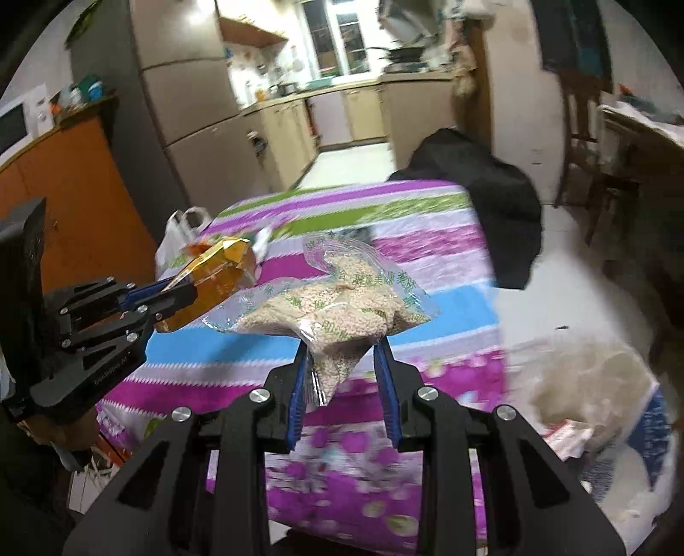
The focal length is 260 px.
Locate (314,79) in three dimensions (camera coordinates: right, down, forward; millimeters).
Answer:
(-394, -2668, 2679)

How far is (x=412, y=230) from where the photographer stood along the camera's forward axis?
376 millimetres

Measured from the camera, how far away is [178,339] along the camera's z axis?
309 millimetres

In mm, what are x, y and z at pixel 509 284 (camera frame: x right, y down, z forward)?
(658, 11, 897)

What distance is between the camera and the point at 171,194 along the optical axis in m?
0.829

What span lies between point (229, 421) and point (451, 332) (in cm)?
22.5

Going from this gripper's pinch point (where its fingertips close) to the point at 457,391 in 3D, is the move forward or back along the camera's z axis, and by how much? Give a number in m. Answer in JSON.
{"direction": "forward", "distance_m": 0.066}

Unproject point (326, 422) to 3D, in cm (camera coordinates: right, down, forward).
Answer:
(-1.5, 12.0, 20.0)

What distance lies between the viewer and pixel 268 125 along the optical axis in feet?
5.116

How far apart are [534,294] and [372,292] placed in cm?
104.3

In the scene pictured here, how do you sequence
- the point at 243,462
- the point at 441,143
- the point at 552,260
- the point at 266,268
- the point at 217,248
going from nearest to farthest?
the point at 243,462 → the point at 217,248 → the point at 266,268 → the point at 552,260 → the point at 441,143

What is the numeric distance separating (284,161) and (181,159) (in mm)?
1191

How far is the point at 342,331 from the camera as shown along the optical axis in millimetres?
99

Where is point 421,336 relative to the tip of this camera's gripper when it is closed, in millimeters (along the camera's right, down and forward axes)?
(74, 17, 115)

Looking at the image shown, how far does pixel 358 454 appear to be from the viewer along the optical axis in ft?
0.574

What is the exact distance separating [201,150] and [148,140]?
0.800 feet

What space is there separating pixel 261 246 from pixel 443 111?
5.048 ft

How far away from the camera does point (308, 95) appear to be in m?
2.426

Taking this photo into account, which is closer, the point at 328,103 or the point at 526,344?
the point at 526,344

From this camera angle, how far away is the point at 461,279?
28.6cm

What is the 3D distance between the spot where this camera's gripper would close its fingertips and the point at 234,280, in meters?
0.119

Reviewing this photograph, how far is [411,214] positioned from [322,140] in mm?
3000

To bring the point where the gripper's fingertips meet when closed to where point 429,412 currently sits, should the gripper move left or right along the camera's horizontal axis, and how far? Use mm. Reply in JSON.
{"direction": "right", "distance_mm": 25}

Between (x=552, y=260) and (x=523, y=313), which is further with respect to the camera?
(x=552, y=260)

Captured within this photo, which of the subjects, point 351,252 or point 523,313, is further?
point 523,313

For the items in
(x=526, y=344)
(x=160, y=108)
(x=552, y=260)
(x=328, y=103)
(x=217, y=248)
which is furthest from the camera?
(x=328, y=103)

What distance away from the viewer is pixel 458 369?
0.689 feet
